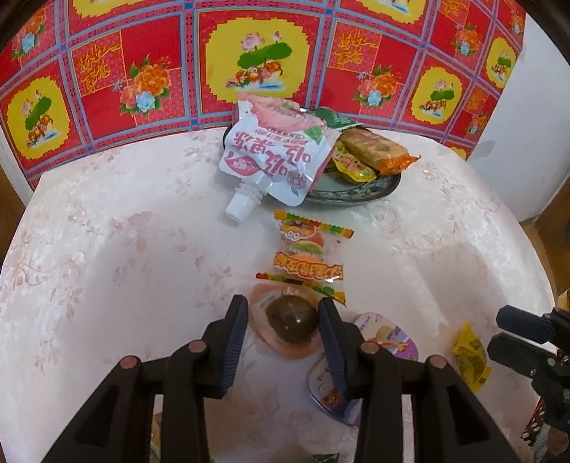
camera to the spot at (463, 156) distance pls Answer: 41.2 cm
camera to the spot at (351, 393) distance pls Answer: 6.2 cm
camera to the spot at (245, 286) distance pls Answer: 13.4 cm
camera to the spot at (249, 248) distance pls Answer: 15.1 cm
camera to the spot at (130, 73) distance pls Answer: 16.7 cm
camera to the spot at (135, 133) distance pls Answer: 22.6 cm
